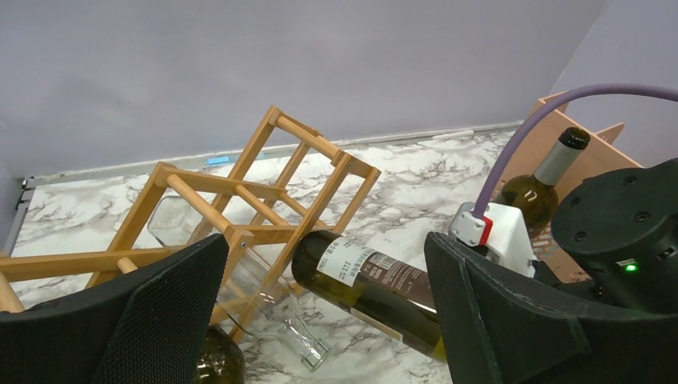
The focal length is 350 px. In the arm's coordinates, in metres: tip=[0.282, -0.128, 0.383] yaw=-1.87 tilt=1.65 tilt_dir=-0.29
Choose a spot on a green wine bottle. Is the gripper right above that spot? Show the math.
Green wine bottle: pixel (364, 283)
Where the gripper would land: below the picture
Gap right in the picture ≈ 0.052 m
Gap up in the picture ≈ 0.086 m
Picture right, in the arm's axes = (cos(yaw), sin(yaw)) = (cos(-1.87), sin(-1.87)) = (-0.295, -0.956)
Picture up, in the arm's axes = (-sin(yaw), cos(yaw)) = (0.956, -0.295)
Move = gap right * picture right + gap up * picture up = 0.052 * (-0.295, -0.956) + 0.086 * (0.956, -0.295) = (0.067, -0.075) m
New position = tip + move = (0.282, -0.128) + (0.067, -0.075) = (0.349, -0.203) m
Distance to move = sqrt(0.067^2 + (-0.075)^2) = 0.101 m
Lined up (within 0.02 m)? 0.101 >= 0.02, so no
